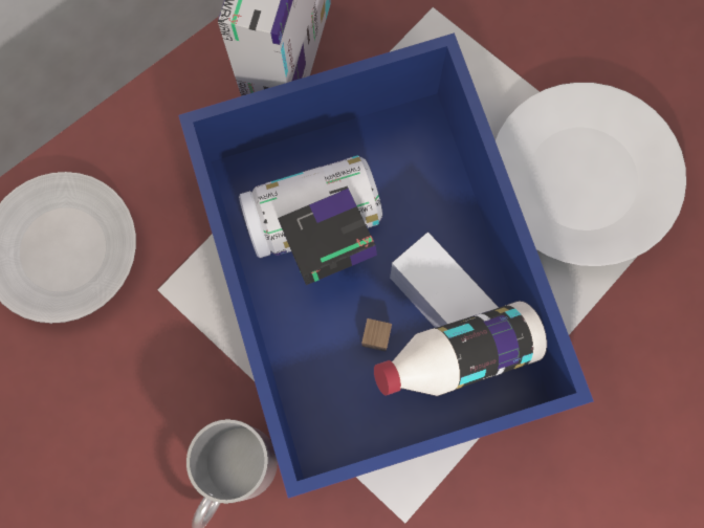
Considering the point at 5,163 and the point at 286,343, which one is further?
the point at 5,163

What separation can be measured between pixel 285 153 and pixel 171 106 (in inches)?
5.94

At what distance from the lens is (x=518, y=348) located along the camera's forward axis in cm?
84.2

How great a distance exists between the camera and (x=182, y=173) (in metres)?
1.01

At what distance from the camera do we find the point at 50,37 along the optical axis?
49.41 inches

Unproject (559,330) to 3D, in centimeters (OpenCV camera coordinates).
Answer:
(19.9, 6.4, 84.5)

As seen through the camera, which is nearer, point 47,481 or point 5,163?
point 47,481

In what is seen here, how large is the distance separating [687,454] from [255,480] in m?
0.46

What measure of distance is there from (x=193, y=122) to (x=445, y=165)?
294mm

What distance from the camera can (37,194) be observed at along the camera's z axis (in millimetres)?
995

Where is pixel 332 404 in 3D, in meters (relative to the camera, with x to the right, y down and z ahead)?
(-0.021, 0.152, 0.945)

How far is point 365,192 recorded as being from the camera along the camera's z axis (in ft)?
3.02

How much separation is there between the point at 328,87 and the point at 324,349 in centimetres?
28.2

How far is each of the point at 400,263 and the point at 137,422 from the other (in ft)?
1.10

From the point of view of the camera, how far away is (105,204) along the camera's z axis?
3.255 feet

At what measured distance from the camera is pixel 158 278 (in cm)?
98.5

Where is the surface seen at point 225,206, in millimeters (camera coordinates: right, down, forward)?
(-144, -65, 998)

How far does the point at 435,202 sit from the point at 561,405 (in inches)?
11.15

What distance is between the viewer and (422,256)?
91.0cm

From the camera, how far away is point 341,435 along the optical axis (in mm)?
938
